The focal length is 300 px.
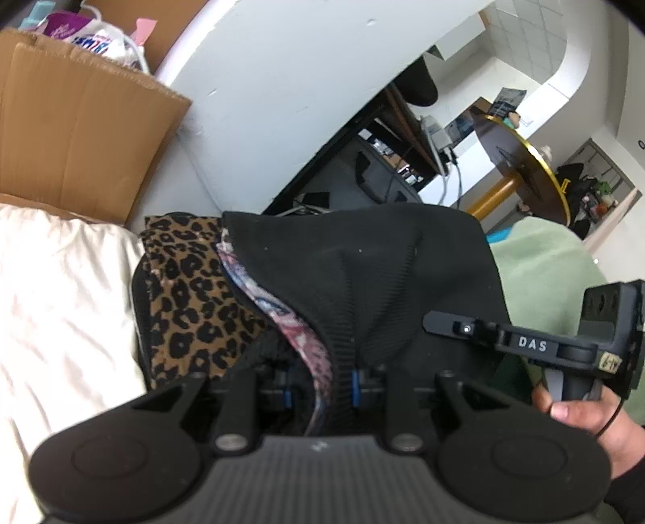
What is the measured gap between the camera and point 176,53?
11.16 inches

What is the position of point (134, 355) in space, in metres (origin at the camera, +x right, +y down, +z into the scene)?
(-0.185, 0.071, 0.244)

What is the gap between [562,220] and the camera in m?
0.754

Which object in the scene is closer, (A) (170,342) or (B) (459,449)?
(B) (459,449)

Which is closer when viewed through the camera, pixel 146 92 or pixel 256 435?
pixel 256 435

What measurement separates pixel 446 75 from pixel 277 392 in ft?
12.122

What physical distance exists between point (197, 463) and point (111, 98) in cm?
29.9

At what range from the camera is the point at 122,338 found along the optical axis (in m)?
0.244

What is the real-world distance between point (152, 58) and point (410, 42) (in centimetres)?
45.3

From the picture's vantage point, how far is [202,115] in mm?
276

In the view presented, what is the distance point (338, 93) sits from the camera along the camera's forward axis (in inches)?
12.42

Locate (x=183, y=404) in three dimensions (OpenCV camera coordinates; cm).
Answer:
(-3.8, 3.3, 7.1)

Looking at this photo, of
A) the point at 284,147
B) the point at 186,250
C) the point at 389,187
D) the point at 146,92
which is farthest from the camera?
the point at 389,187

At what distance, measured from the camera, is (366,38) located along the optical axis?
0.258m

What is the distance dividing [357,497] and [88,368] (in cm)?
27.4

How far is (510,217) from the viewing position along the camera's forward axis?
7.150ft

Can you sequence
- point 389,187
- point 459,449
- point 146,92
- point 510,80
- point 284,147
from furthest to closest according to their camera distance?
point 510,80, point 389,187, point 284,147, point 146,92, point 459,449

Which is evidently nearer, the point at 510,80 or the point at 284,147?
the point at 284,147

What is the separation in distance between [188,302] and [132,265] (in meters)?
0.115

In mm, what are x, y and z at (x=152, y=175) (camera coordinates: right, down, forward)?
(-203, -130, 297)

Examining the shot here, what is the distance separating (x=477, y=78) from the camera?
2.320 metres

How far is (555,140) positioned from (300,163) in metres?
2.250

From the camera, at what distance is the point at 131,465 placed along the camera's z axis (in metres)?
0.043
